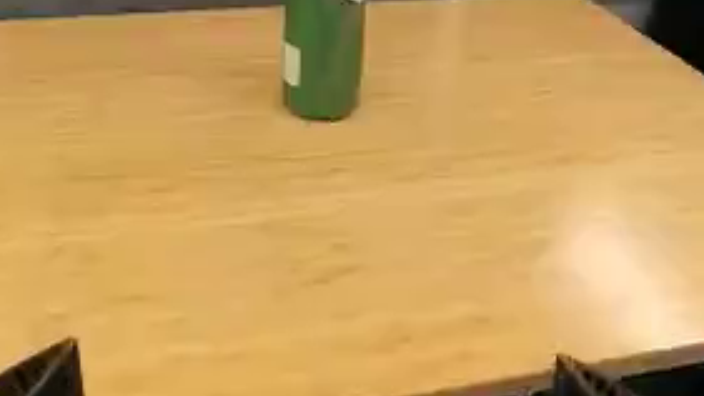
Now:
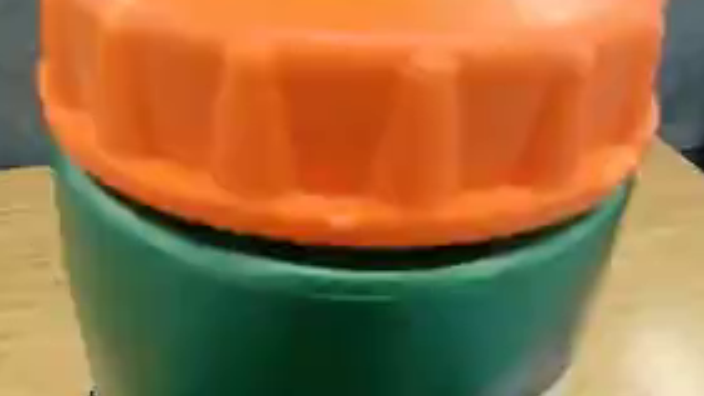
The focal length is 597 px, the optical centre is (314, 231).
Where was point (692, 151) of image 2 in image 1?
[635, 19]
